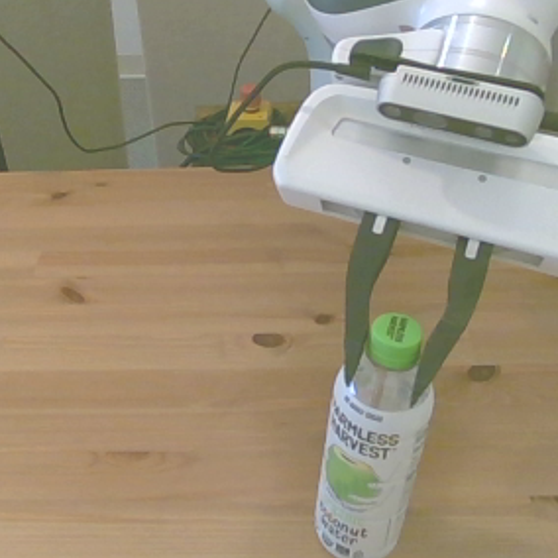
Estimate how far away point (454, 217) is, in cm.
44.2
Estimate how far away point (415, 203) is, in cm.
45.0
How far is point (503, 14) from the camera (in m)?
0.455
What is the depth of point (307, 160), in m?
0.474
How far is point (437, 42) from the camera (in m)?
0.460
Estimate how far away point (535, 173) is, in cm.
44.4
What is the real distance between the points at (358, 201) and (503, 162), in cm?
8.7
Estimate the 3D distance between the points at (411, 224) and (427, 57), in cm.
10.1
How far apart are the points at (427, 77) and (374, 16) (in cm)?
7.7
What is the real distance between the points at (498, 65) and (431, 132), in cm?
5.3
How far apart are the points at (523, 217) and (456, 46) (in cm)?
10.7
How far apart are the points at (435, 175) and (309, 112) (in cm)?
8.6
